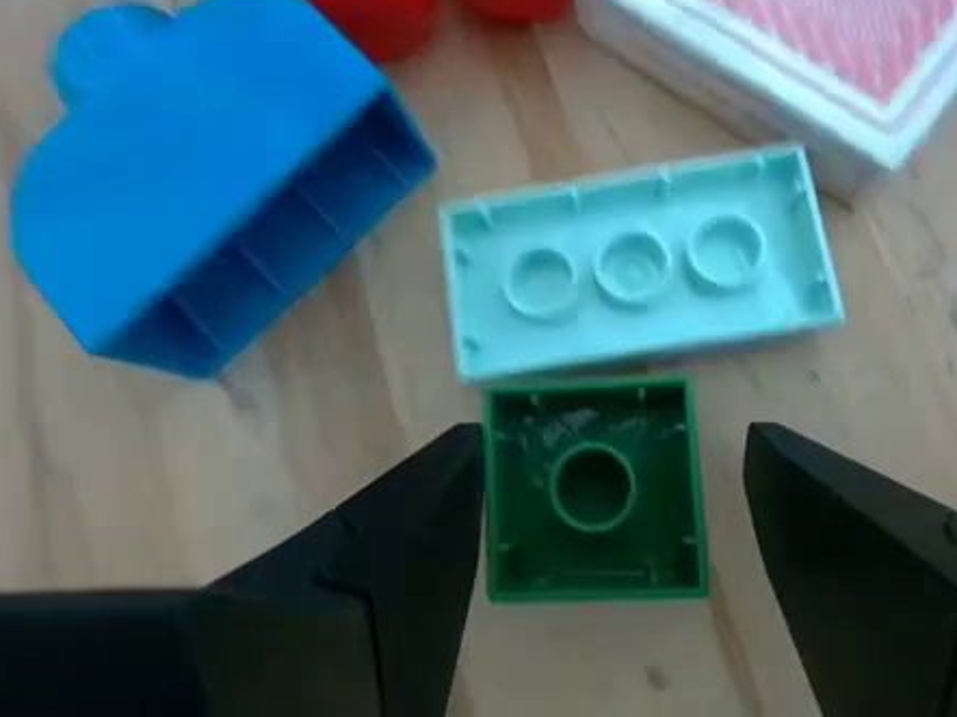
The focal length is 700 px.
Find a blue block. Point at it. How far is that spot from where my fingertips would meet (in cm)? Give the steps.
Where the fingertips would meet: at (614, 451), depth ≈ 10.9 cm
Blue block: at (206, 176), depth ≈ 10.9 cm
Forward = object depth − fingertip depth = 10.9 − 10.9 = 0.0 cm
Right of the fingertips ≈ -6.4 cm
Down from the fingertips ≈ -4.3 cm
Straight-line distance = √(forward² + right² + down²) = √(0.0² + (-6.4)² + (-4.3)²) = 7.7 cm
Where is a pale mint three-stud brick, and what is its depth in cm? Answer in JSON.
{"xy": [641, 265], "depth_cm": 11.9}
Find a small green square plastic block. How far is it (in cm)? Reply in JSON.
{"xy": [590, 512], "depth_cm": 10.4}
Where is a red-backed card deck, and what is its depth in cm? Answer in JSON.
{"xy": [836, 16], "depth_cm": 11.7}
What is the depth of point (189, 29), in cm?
11.5
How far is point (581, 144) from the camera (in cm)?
13.7
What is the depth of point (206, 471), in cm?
13.2
